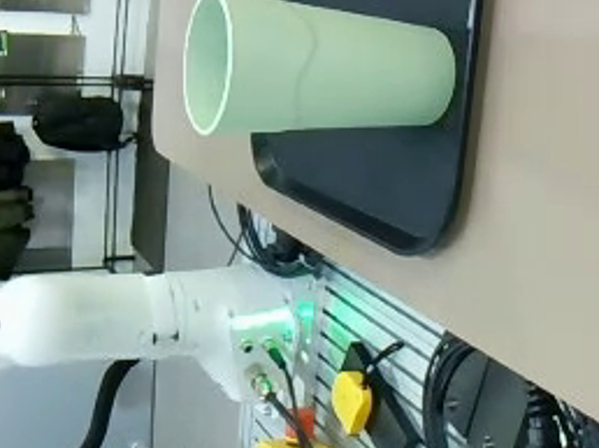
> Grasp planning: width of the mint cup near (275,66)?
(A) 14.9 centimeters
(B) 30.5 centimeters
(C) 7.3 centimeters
C
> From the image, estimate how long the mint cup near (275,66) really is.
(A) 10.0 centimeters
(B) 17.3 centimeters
B
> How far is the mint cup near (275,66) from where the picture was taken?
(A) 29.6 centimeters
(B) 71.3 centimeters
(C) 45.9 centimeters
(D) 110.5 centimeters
C
